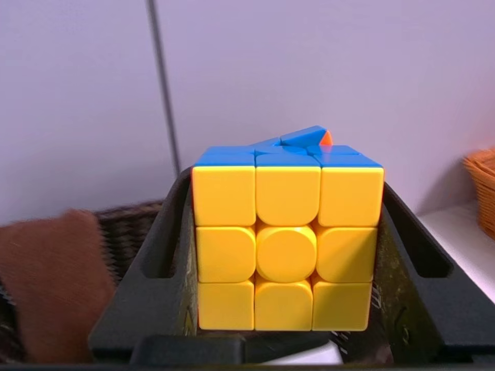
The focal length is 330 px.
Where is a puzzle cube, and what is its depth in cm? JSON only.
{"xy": [287, 248], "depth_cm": 11.3}
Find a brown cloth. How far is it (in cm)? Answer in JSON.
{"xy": [52, 283], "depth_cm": 21.1}
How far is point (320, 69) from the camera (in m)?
0.283
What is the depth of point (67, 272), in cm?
21.3
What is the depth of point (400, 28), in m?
0.286
